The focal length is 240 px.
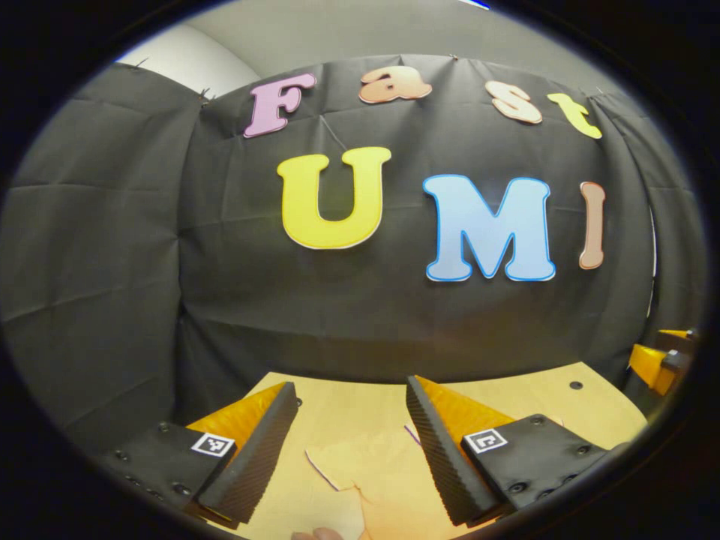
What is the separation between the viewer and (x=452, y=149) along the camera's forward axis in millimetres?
660

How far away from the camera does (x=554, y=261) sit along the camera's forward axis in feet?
1.76

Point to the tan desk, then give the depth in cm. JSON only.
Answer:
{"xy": [530, 390], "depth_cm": 47.7}

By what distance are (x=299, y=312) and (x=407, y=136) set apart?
0.78 m

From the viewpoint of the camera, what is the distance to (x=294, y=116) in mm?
837

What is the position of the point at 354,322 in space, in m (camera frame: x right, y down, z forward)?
(-0.016, 0.177, 0.703)

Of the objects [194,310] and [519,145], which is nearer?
[519,145]

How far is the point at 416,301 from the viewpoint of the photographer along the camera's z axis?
672 millimetres

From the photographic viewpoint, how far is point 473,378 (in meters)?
0.64

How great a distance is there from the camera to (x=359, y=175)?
2.365 feet

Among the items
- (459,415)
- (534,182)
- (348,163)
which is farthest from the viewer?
(348,163)

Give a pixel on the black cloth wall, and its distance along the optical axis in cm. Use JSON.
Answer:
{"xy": [350, 315], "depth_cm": 70.6}

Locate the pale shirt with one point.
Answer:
(369, 472)

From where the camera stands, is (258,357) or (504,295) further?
(258,357)

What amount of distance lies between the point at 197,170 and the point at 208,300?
27.32 inches

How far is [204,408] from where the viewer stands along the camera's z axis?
0.76 meters

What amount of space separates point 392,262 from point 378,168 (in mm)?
348

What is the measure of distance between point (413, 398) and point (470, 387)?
0.64 metres

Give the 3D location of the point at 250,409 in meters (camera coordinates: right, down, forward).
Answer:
(-0.057, 0.084, 0.097)

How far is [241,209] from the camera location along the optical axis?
80.3 cm
